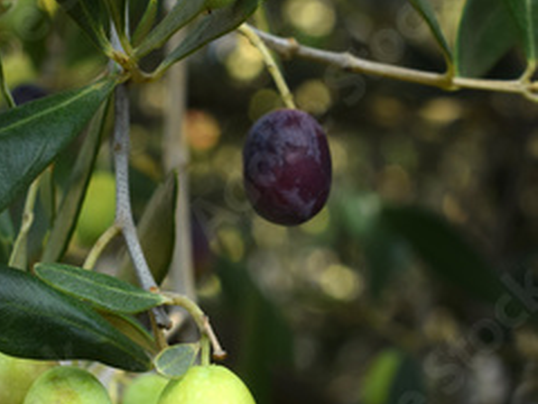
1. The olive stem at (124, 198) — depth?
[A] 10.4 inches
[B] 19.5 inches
[A]
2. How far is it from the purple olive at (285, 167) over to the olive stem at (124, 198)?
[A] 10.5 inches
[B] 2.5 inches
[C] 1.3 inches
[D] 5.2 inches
[C]
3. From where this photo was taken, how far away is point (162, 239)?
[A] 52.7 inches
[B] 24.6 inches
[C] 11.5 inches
[C]
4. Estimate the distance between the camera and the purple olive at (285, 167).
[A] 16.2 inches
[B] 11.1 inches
[B]
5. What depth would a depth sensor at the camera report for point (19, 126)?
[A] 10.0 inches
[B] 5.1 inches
[A]
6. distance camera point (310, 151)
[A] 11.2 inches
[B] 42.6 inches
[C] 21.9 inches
[A]
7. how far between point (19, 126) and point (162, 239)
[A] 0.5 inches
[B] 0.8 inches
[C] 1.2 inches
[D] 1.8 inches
[D]
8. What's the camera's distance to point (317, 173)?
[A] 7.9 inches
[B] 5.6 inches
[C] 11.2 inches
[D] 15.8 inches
[C]
